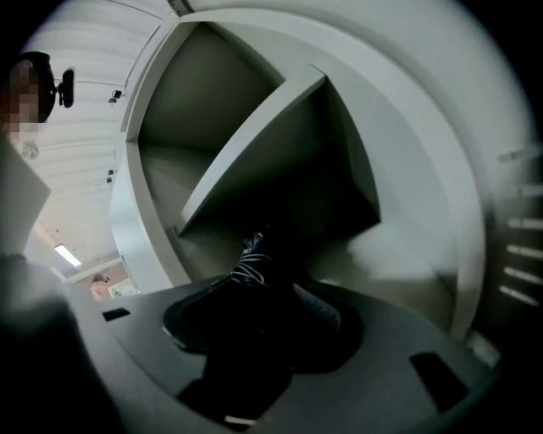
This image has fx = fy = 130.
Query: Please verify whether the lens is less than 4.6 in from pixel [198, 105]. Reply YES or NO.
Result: NO
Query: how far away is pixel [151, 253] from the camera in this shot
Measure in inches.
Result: Around 5.7 in.
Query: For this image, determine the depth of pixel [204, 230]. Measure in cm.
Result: About 23.4 cm.
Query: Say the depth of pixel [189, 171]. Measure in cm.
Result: Maybe 27.2 cm.
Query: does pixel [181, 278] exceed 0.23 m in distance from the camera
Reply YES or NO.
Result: NO
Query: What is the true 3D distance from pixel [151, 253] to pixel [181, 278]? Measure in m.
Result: 0.059 m
